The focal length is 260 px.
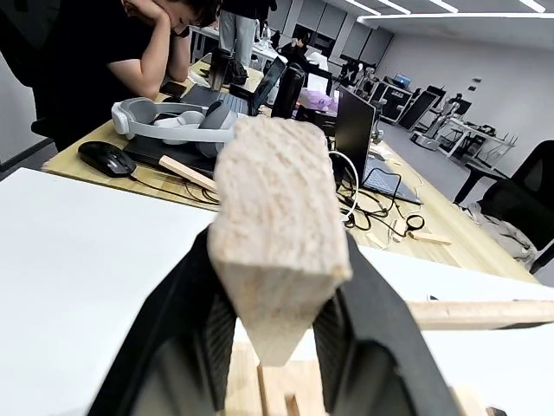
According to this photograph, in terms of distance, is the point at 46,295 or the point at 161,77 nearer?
the point at 46,295

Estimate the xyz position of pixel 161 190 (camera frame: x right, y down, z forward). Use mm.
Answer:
(-209, -44, 481)

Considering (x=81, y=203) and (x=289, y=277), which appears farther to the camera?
(x=81, y=203)

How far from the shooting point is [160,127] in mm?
516

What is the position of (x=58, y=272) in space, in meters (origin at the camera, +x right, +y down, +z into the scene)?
(-0.243, 0.065, 0.294)

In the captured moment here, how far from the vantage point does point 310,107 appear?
1.16m

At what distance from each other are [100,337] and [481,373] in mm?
506

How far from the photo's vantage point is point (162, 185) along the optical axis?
49.4 centimetres

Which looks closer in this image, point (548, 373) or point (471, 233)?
point (548, 373)

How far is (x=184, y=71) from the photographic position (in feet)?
3.48

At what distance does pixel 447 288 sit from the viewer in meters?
0.53

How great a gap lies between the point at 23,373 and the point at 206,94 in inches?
40.63

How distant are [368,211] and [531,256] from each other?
1.29 metres

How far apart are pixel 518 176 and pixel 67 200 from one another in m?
2.10

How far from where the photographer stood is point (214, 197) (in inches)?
20.54

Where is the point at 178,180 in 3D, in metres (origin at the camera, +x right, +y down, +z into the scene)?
(-0.193, -0.067, 0.524)

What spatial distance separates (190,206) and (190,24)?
681mm

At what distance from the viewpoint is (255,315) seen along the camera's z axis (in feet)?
0.23

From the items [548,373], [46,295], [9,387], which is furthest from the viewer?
[548,373]

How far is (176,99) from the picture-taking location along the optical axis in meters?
0.90

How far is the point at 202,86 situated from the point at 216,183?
123.3 centimetres

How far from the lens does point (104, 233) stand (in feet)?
1.17

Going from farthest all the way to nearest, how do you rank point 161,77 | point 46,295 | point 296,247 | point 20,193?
point 161,77
point 20,193
point 46,295
point 296,247
